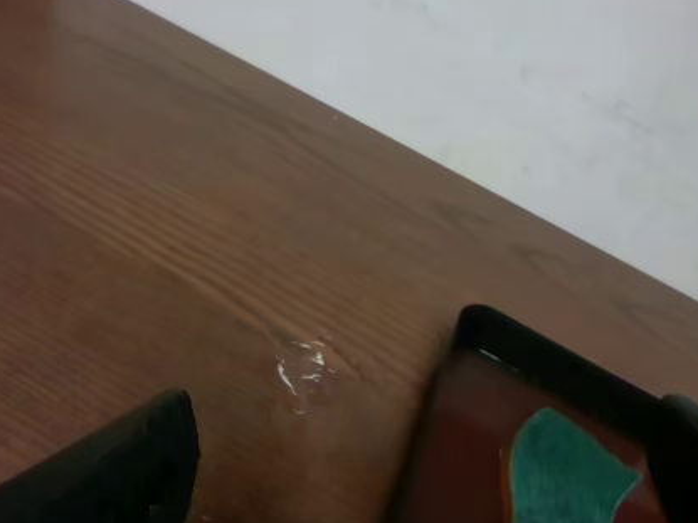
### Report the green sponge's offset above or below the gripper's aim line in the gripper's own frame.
174 millimeters down

